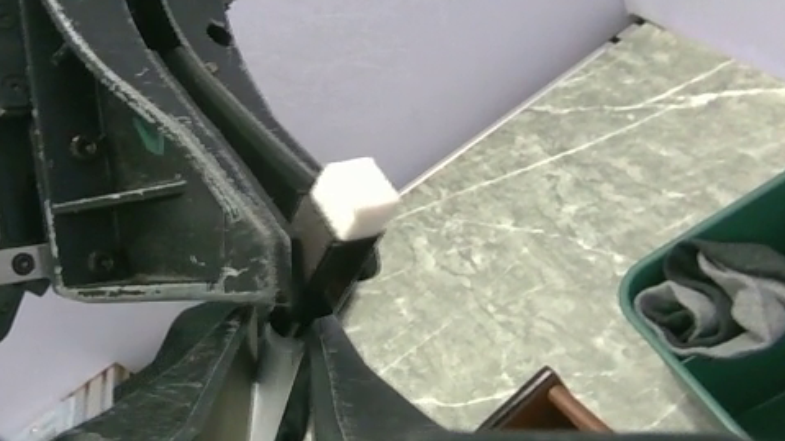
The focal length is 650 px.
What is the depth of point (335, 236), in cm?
10.9
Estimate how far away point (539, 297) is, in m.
0.500
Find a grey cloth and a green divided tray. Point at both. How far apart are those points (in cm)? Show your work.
Grey cloth: at (726, 297), depth ≈ 33.8 cm
Green divided tray: at (759, 395), depth ≈ 35.2 cm
Difference in the image plane ≈ 6.2 cm
Depth difference = 35.2 - 33.8 = 1.4 cm
Total distance = √(difference in the image plane² + depth difference²) = √(6.2² + 1.4²) = 6.4 cm
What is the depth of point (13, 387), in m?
0.800
